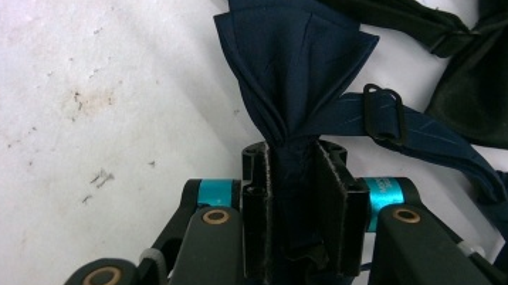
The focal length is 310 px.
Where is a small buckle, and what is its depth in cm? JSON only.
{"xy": [383, 125], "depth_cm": 8.0}
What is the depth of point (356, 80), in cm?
11.5
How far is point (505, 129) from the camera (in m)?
0.10
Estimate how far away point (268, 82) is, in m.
0.09
